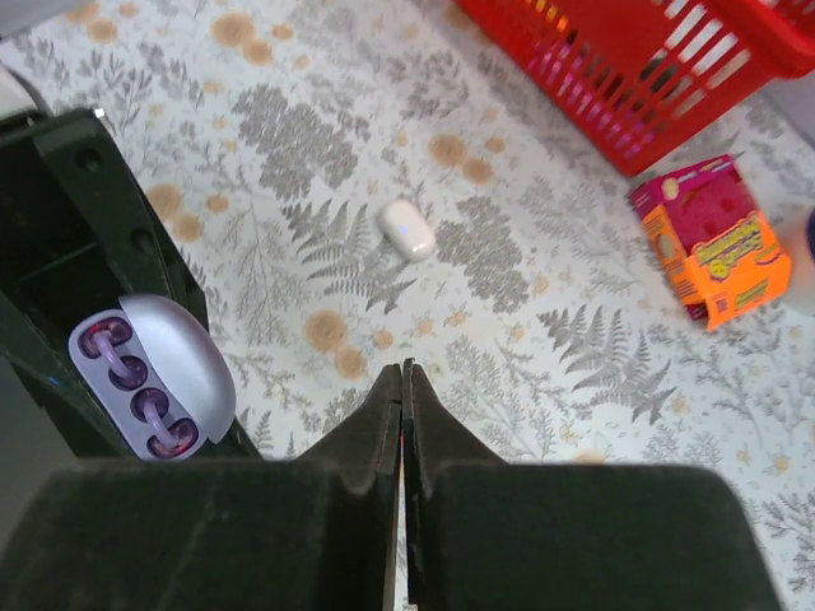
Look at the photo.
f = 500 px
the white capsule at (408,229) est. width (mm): 40
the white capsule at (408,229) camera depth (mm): 498
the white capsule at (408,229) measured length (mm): 66
